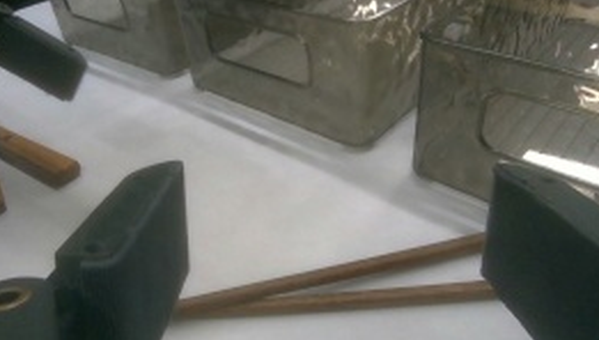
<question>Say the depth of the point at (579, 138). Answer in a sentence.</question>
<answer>The point at (579, 138) appears at a camera distance of 25.3 cm.</answer>
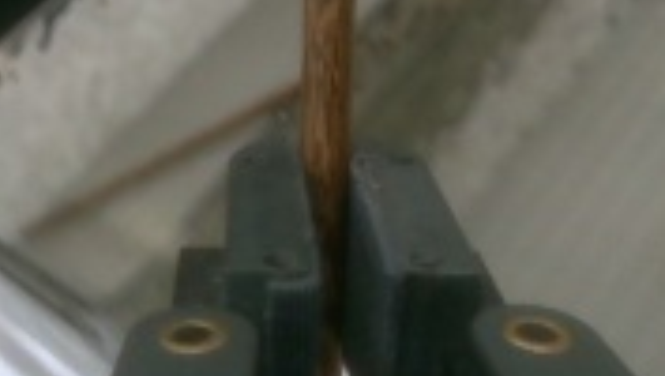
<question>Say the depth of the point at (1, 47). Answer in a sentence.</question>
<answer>The point at (1, 47) appears at a camera distance of 32.5 cm.</answer>
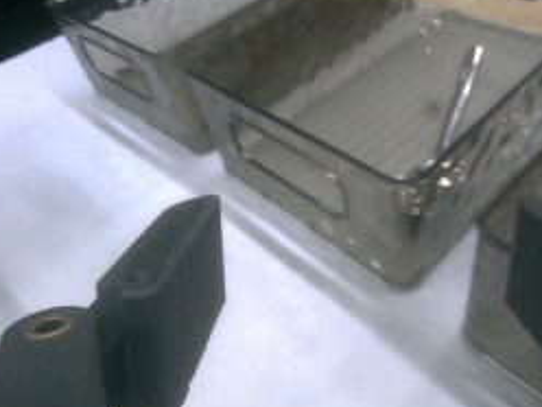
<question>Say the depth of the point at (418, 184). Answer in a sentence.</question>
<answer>The point at (418, 184) appears at a camera distance of 17.5 cm.</answer>
